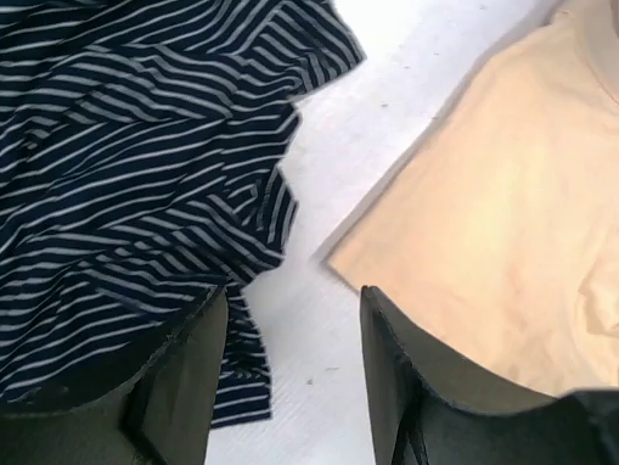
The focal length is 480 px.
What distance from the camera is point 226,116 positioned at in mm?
207

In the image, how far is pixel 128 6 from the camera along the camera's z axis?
0.650 feet

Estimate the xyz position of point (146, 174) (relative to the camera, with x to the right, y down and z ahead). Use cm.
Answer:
(-7.0, -2.5, 20.4)

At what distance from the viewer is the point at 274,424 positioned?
0.234 meters

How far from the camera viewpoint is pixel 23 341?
0.667 ft

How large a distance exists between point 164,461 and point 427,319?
0.181 metres

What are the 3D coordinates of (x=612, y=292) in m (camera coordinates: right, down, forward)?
(0.172, 0.034, 0.263)

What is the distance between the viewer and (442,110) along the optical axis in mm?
238

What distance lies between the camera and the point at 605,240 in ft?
0.853

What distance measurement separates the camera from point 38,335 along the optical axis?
0.205 meters

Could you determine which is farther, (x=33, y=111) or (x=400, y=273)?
(x=400, y=273)

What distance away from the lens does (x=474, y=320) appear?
0.249m

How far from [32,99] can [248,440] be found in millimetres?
180

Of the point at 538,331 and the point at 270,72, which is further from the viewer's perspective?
the point at 538,331

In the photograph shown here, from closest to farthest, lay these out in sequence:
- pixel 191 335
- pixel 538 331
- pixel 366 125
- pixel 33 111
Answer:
pixel 191 335, pixel 33 111, pixel 366 125, pixel 538 331

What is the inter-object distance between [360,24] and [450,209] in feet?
0.338

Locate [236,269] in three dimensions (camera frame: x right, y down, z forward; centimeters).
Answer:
(-3.3, 1.7, 22.0)

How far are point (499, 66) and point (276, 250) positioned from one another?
0.150 meters

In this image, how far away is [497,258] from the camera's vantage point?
249 mm

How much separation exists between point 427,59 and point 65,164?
0.579ft

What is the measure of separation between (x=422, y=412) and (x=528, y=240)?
0.212 m

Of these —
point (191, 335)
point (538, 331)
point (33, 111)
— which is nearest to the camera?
point (191, 335)
